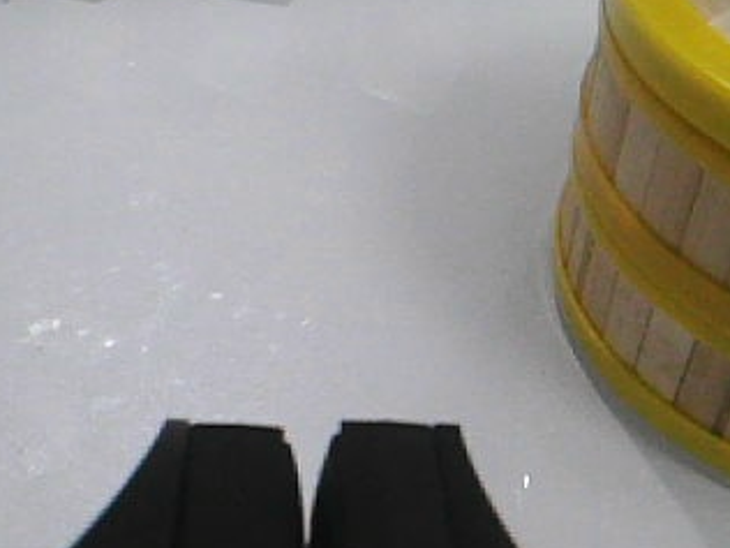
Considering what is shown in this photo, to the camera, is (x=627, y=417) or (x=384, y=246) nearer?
(x=627, y=417)

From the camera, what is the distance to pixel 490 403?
1.347ft

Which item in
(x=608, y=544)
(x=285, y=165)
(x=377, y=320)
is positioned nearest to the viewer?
(x=608, y=544)

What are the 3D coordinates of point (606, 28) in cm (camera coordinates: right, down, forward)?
(7.8, -8.0, 37.3)

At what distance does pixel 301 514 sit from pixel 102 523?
1.7 cm

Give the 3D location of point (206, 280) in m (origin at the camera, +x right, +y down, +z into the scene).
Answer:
(-0.062, 0.003, 0.443)

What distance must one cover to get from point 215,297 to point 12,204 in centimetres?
10.4

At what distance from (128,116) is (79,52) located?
6.0 centimetres

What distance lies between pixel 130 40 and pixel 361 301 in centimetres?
21.1

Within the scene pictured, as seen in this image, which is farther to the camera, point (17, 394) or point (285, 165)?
point (285, 165)

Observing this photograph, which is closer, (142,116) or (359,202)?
(359,202)

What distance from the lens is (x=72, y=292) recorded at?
0.436 metres

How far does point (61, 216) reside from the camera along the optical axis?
1.531ft

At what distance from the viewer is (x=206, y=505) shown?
98 millimetres

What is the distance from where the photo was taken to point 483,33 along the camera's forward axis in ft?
1.873

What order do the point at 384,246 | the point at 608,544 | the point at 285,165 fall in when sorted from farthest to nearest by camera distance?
the point at 285,165, the point at 384,246, the point at 608,544

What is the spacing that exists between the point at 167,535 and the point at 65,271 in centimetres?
36.9

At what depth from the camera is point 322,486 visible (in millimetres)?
109

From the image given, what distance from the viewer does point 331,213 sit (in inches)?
18.67

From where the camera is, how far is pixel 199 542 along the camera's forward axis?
0.093m

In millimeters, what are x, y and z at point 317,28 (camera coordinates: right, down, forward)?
(-24, -124, 570)

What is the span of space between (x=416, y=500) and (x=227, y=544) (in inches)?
0.68

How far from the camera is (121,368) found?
411mm
